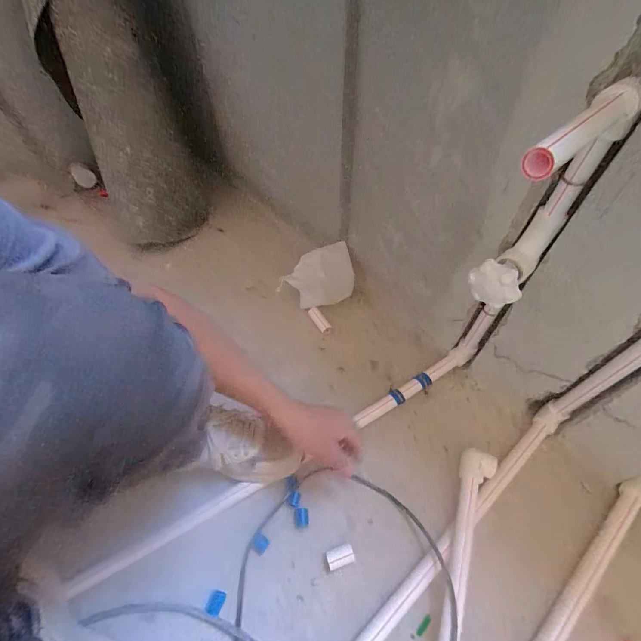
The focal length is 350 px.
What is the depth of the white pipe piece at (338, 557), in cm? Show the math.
Edge pixels: (325, 563), (353, 551)
Actual size: about 4.4 cm
Size in pixels = sqrt((353 - 325)^2 + (563 - 551)^2) = 30 px
Depth = focal length * actual size / size in pixels = 350 * 4.4 / 30 = 51.3 cm
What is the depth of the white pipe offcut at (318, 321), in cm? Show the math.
Edge pixels: (310, 308), (328, 331)
Actual size: about 6.5 cm
Size in pixels = sqrt((328 - 310)^2 + (331 - 308)^2) = 29 px
Depth = focal length * actual size / size in pixels = 350 * 6.5 / 29 = 78.4 cm
